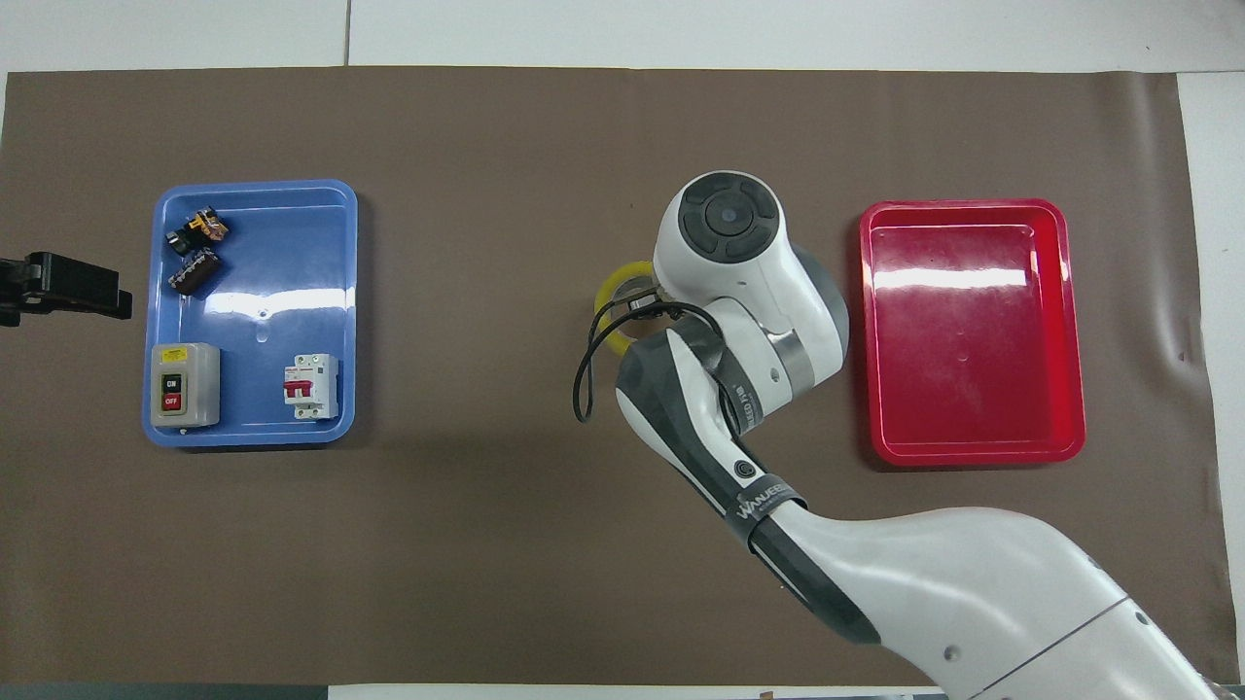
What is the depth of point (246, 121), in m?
0.89
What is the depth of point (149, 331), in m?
0.84
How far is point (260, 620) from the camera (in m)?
0.81
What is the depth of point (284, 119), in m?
0.89
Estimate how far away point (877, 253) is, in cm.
86.3
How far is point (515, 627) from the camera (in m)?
0.82
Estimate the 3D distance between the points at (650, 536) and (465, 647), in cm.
26.3
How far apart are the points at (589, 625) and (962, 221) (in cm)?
69.5
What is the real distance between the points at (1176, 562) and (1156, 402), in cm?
19.7
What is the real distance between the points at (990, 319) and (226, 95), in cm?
104.7
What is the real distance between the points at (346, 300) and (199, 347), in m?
0.18
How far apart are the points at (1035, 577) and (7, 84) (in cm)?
129.8
